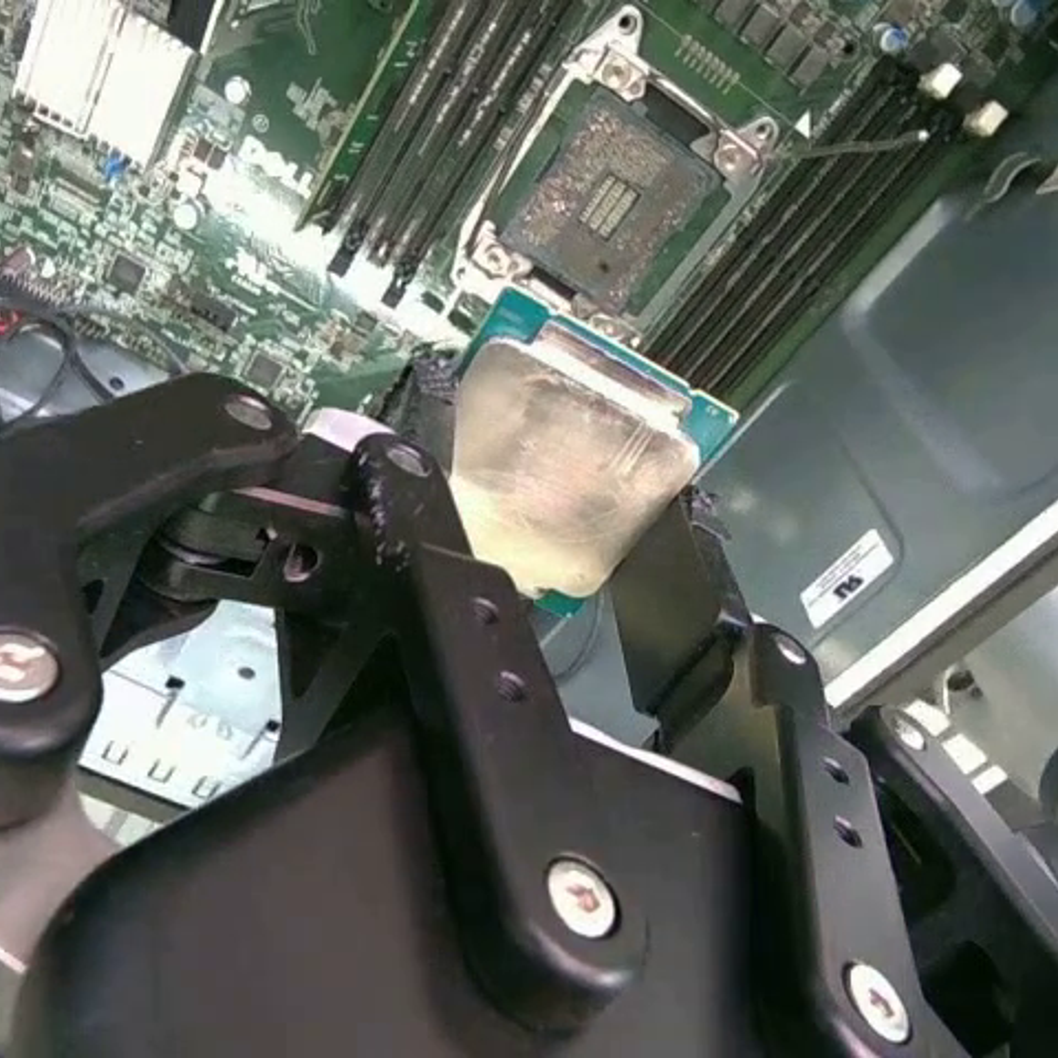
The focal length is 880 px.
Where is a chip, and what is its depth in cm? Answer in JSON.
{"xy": [622, 188], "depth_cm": 29.0}
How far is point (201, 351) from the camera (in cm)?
33.1
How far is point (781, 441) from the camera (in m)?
0.310
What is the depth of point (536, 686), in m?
0.081
